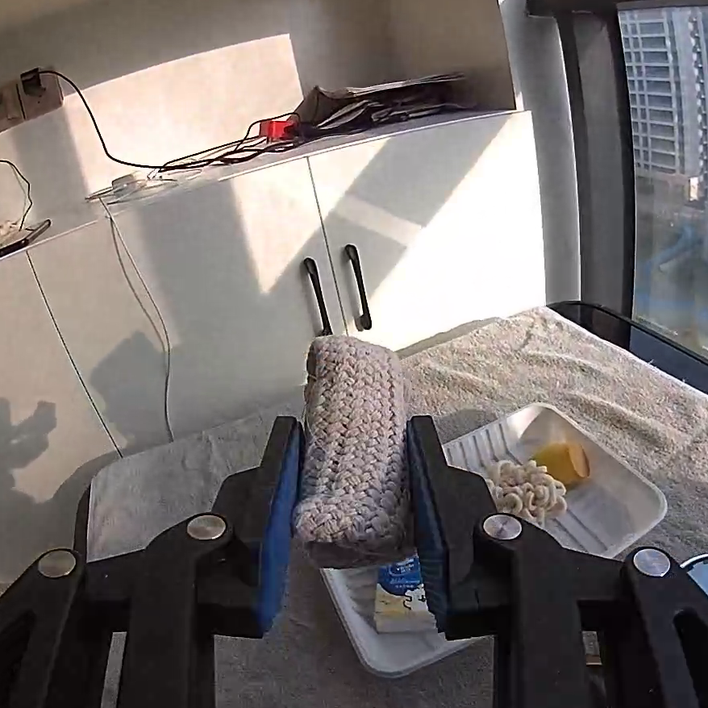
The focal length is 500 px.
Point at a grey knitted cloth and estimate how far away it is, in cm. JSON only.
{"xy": [351, 513], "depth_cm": 9.4}
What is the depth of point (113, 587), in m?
0.064
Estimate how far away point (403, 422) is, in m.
0.111
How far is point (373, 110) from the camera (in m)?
0.785
